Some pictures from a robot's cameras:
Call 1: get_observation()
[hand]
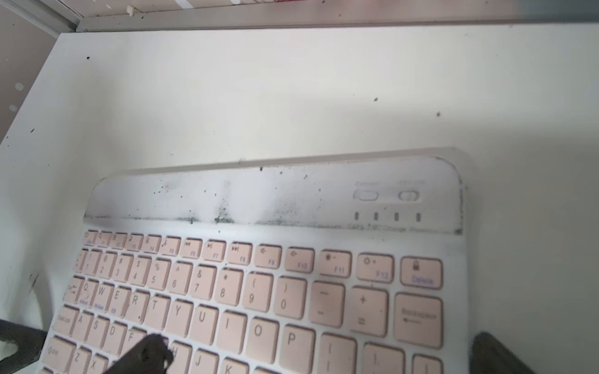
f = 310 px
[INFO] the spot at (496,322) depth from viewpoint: 9.3 cm
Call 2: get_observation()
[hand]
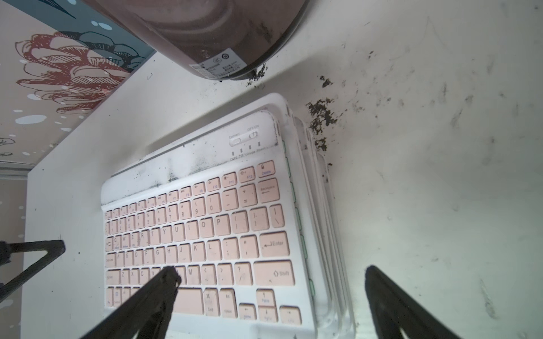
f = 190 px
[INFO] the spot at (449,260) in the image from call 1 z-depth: 10.3 cm
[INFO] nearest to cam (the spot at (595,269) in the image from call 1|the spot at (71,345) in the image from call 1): the spot at (595,269) in the image from call 1
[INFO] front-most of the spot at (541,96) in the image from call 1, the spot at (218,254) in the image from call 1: the spot at (541,96) in the image from call 1
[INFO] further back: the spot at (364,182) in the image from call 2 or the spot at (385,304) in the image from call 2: the spot at (364,182) in the image from call 2
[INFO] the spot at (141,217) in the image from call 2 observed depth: 19.6 cm
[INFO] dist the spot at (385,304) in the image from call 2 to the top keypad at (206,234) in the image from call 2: 12.5 cm
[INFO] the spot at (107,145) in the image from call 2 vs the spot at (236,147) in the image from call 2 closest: the spot at (236,147) in the image from call 2
